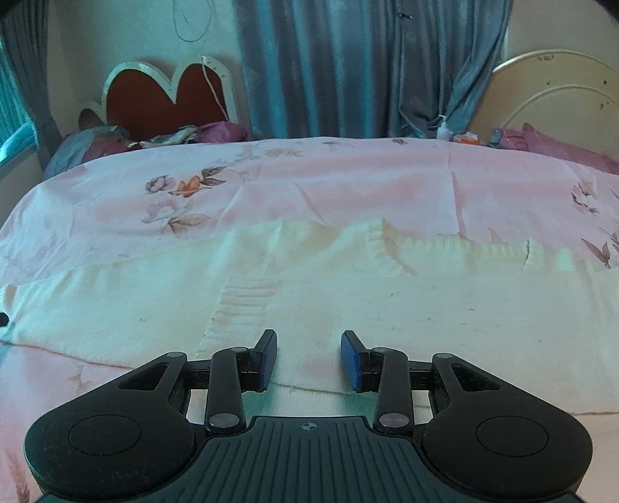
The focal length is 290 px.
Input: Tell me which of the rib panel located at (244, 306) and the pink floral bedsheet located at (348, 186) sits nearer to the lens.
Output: The rib panel.
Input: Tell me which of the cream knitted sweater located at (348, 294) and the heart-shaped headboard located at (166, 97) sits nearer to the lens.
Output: The cream knitted sweater.
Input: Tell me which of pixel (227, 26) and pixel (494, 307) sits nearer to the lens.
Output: Pixel (494, 307).
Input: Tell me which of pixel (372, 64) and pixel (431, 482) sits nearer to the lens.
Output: Pixel (431, 482).
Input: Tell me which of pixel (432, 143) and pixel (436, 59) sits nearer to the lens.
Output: Pixel (432, 143).
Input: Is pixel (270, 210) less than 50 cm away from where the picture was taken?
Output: Yep.
